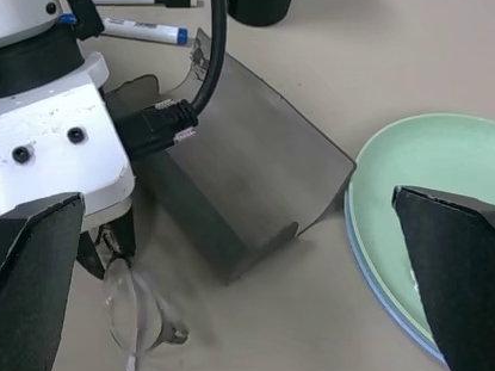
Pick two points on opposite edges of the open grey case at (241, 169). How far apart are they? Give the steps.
True size: about 10.4 cm
Edges: (186, 231), (296, 110)
Apparent size = sqrt((296 - 186)^2 + (231 - 110)^2) = 164 px
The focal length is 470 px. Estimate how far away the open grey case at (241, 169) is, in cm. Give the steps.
Distance = focal length * true size / apparent size = 470 * 10.4 / 164 = 29.8 cm
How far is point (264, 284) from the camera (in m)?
0.270
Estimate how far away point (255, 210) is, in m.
0.279
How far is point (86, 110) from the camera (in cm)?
18.4
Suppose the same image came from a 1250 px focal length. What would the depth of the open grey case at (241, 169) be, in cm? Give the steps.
Distance = focal length * true size / apparent size = 1250 * 10.4 / 164 = 79.3 cm
